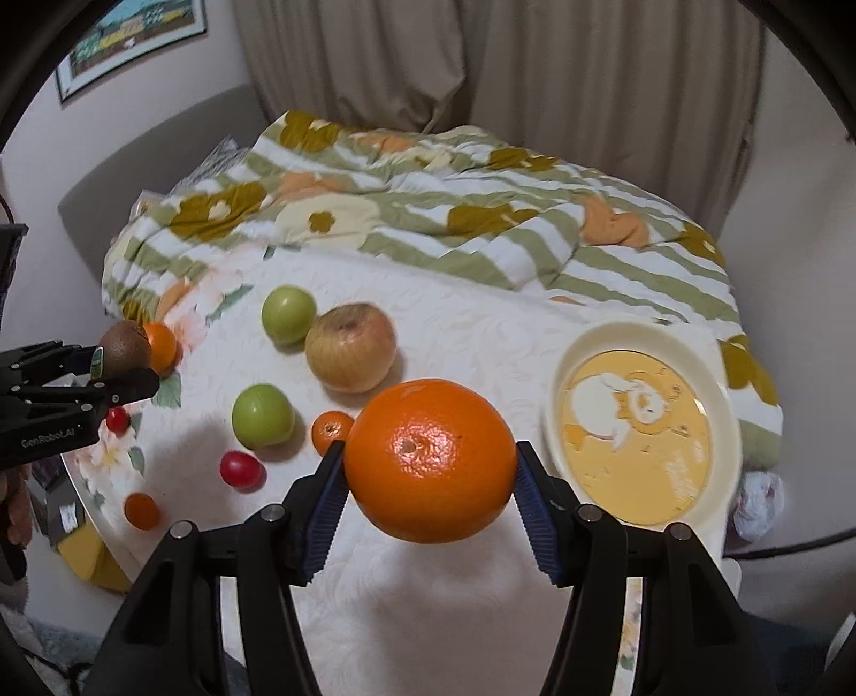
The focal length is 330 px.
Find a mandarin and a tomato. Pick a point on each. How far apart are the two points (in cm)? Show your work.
Mandarin: pixel (429, 453), depth ≈ 9.3 cm
Tomato: pixel (331, 426), depth ≈ 22.0 cm
Offset in the image plane ≈ 7.0 cm
Depth offset = 22.0 − 9.3 = 12.7 cm
Straight-line distance = √(offset in the image plane² + depth offset²) = √(7.0² + 12.7²) = 14.5 cm
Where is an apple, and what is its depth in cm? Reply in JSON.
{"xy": [262, 414], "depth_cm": 21.0}
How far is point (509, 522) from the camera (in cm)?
20.6
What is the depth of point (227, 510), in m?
0.210
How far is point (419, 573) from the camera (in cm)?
18.9
